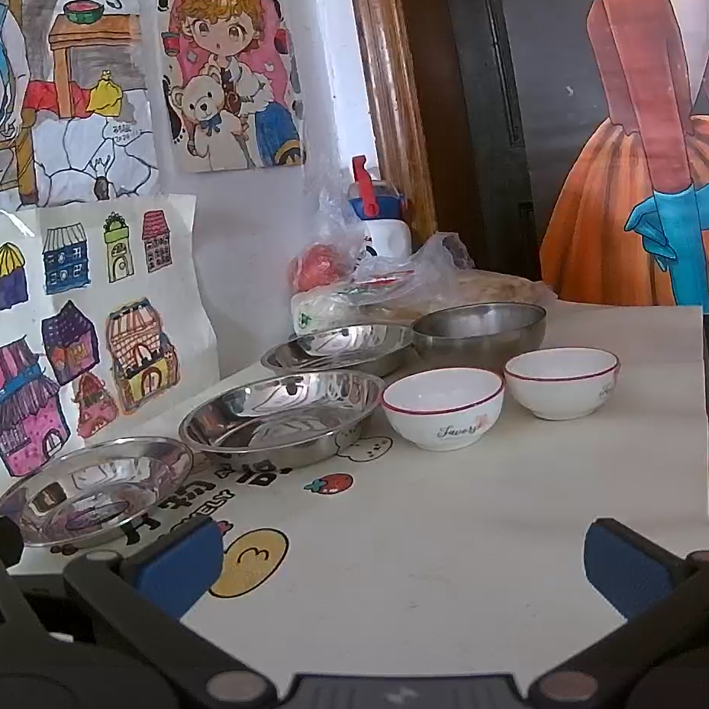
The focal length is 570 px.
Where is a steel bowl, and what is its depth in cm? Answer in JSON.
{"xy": [471, 342], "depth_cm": 48.7}
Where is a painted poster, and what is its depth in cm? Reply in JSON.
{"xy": [229, 56], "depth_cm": 61.8}
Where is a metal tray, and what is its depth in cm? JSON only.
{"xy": [76, 501], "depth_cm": 38.4}
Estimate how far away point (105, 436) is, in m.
0.497
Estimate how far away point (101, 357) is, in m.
0.493
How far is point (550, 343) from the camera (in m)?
0.588
